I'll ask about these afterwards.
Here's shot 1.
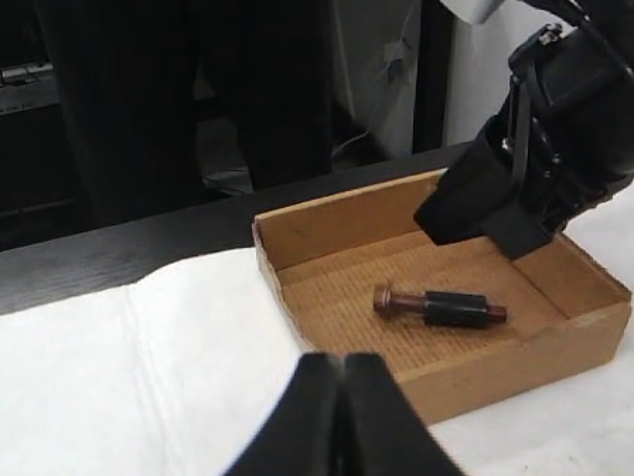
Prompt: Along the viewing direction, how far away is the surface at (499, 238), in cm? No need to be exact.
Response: 32 centimetres

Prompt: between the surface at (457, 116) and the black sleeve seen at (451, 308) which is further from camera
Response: the surface at (457, 116)

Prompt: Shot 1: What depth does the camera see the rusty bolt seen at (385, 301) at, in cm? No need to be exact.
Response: 40 centimetres

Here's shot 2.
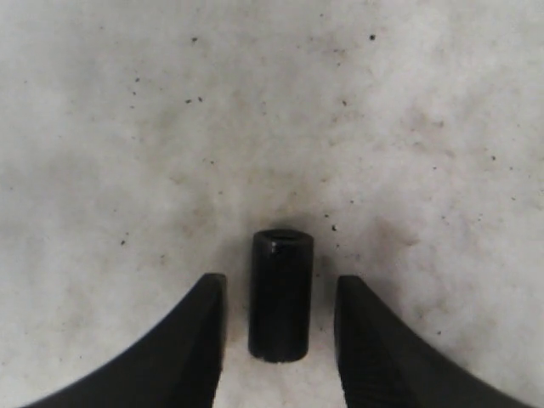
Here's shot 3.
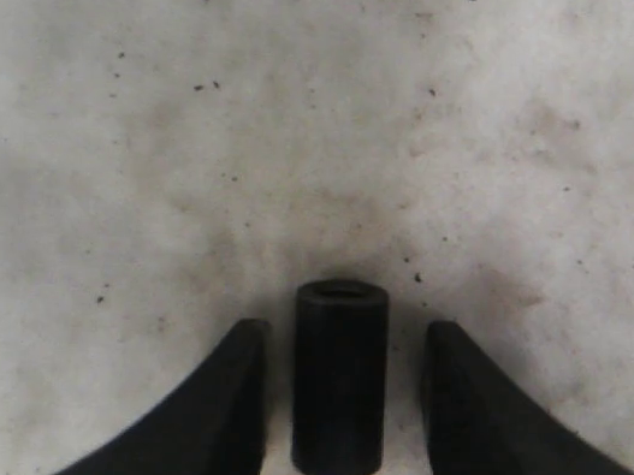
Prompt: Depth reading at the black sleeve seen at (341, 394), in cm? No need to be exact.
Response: 11 centimetres

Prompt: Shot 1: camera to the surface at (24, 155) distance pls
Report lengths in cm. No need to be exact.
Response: 154 centimetres

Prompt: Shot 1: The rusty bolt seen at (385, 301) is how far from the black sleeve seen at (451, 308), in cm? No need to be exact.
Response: 4 centimetres

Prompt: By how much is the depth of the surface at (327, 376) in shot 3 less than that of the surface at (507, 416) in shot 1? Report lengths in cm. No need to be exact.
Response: 23 centimetres

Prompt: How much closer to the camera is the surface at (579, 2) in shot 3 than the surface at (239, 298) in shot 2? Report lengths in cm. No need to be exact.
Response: 2 centimetres

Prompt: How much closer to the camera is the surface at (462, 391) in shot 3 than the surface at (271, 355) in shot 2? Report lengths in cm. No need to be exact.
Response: 3 centimetres

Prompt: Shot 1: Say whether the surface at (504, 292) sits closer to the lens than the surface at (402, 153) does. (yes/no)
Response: yes

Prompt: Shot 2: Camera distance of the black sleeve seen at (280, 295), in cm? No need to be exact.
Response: 12 centimetres

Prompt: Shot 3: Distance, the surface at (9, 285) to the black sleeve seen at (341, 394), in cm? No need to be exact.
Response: 8 centimetres

